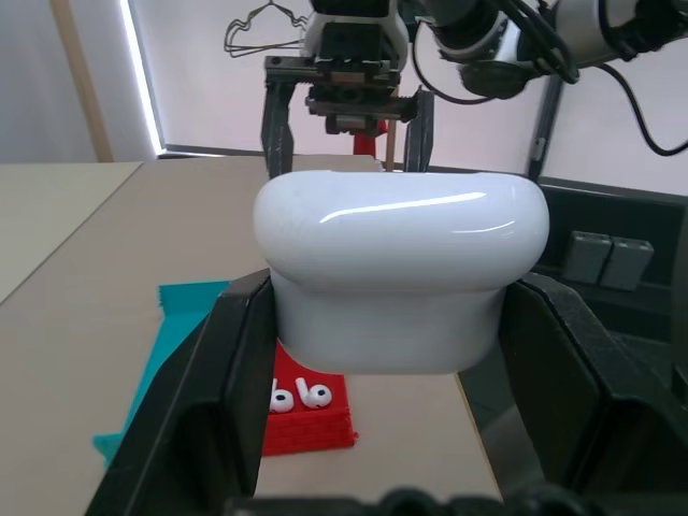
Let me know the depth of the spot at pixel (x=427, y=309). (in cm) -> About 8.7 cm.
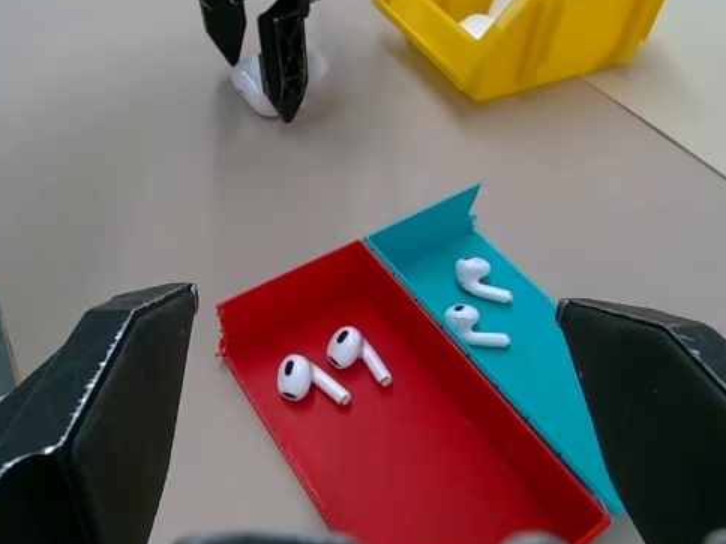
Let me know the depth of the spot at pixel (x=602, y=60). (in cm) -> About 41.4 cm.
